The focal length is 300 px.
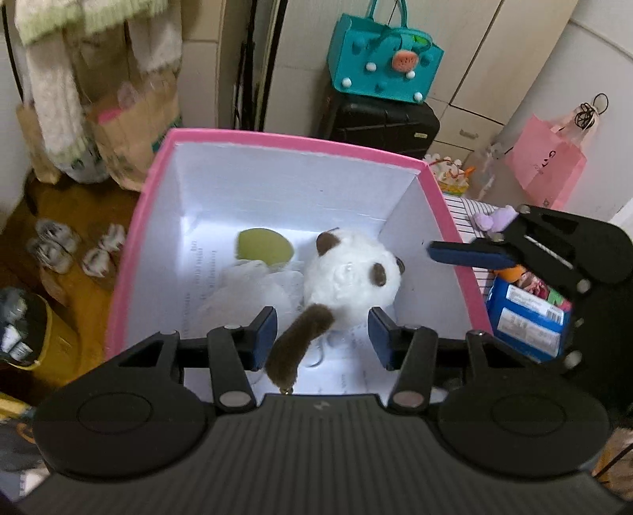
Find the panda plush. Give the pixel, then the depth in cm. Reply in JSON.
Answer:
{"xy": [347, 277], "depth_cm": 19.6}

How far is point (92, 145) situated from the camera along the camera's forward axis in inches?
27.39

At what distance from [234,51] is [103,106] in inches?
20.51

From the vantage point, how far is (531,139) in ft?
2.763

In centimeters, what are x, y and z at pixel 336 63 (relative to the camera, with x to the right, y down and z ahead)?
(4.4, -47.6, 67.5)

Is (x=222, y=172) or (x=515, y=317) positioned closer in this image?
(x=222, y=172)

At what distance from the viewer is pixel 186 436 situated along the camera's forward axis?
4.1 centimetres

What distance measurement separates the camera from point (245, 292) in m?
0.195

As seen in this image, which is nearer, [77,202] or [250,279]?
[250,279]

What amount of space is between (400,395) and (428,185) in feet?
0.638

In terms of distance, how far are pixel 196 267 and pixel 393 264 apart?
16.2cm

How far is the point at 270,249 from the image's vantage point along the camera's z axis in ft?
0.752

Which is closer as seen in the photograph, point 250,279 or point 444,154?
point 250,279

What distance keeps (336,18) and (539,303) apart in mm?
862

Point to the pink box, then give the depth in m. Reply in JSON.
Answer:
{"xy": [275, 139], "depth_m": 0.198}

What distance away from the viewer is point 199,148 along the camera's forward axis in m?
0.193

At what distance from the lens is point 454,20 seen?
67.5 cm

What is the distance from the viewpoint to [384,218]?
0.278 meters

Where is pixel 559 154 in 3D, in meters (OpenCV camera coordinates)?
(0.825, -0.307, 0.728)
